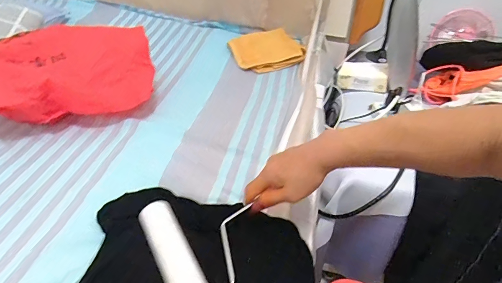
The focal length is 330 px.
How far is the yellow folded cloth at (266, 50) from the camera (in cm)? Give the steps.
Edges: (236, 62), (305, 47)
True size ≈ 19.7 cm
Size in pixels = √((305 − 236)² + (62 − 47)²) = 71 px
Depth = focal length × true size ÷ size in pixels = 330 × 19.7 ÷ 71 = 91.6 cm
